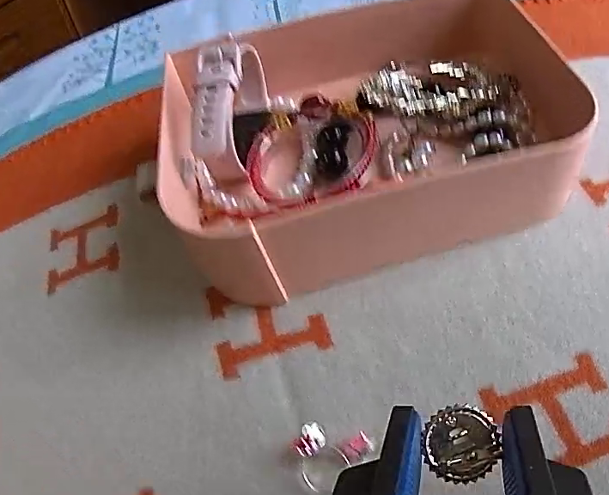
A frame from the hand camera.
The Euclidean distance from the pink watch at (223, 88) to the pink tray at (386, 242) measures 9.6 cm.
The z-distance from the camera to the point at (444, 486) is 15.8 cm.
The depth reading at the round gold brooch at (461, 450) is 11.7 cm.
